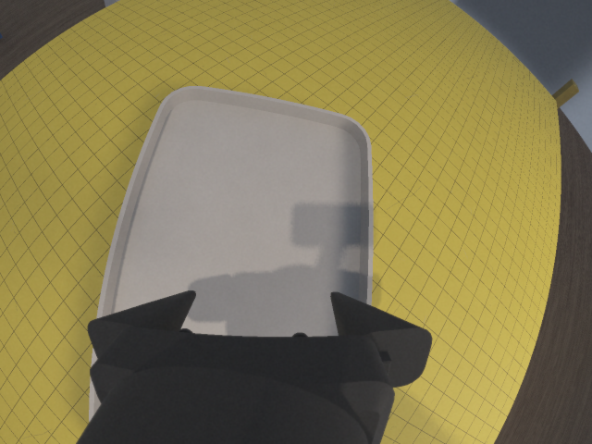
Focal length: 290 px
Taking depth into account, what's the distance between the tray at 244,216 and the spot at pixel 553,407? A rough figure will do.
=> Roughly 255 centimeters
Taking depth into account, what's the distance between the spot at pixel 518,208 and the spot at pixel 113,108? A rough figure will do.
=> Roughly 49 centimeters
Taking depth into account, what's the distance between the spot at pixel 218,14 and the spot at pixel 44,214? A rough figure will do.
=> Roughly 31 centimeters
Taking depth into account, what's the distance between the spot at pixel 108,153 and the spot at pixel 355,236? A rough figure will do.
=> Roughly 22 centimeters
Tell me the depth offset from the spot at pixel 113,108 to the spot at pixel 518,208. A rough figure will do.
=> Roughly 8 centimeters
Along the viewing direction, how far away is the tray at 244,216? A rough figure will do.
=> Roughly 22 centimeters
